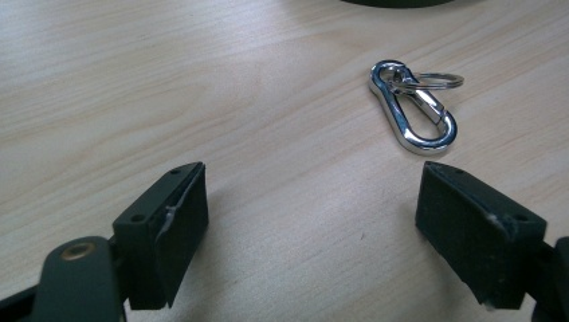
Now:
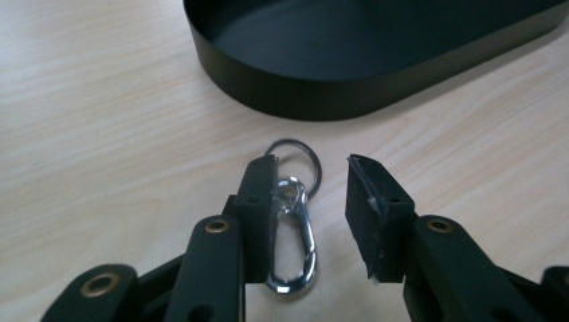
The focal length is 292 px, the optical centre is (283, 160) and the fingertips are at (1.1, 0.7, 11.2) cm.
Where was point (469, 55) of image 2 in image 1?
out of view
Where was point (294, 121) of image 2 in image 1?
[374, 7]
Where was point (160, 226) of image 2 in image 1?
[264, 80]
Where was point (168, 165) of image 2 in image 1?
[263, 37]
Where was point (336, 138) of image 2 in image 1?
[416, 21]
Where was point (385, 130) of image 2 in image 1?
[462, 15]
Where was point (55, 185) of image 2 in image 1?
[162, 51]
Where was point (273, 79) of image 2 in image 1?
out of view
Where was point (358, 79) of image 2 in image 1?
out of view
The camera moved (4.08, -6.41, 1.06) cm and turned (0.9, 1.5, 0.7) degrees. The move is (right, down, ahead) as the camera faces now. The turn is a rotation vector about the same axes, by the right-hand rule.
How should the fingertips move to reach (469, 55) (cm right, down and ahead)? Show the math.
Same point in image 1: out of view, so can't triangulate
Depth ≈ 16.1 cm
Right of the camera ≈ 10.4 cm
Down from the camera ≈ -5.9 cm
From the fingertips = (right, down, depth) − fingertips = (10.4, -5.9, 16.1) − (1.1, 0.7, 11.2) = (9.3, -6.6, 4.9) cm
Would the fingertips close on that exact spot? no
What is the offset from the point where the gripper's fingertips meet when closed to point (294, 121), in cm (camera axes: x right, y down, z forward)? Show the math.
Same point in image 1: (374, 7)
Lens distortion: small
Without the rotation = (374, 7) rotated by (-0.9, -1.5, -0.7) degrees = (363, 13)
Shift in y = 13 − 121 = -108 px
Pixels from centre = 13 − 160 = -147 px
Depth = (focal length × move down − pixels from centre × move ahead) / shift = (292 × (-6.41) − (-147) × 1.06) / (-108) = (-1871.72 − (-155.82)) / (-108) = -1715.9 / (-108) = 15.9 cm
Right of the camera = (x − centre x) × depth / focal length = (294 − 283) × 15.9 / 292 = 0.6 cm
Down from the camera = (y − centre y) × depth / focal length = (121 − 160) × 15.9 / 292 = -2.1 cm
From the fingertips = (right, down, depth) − fingertips = (0.6, -2.1, 15.9) − (1.1, 0.7, 11.2) = (-0.5, -2.8, 4.7) cm
Would the fingertips close on that exact spot? no
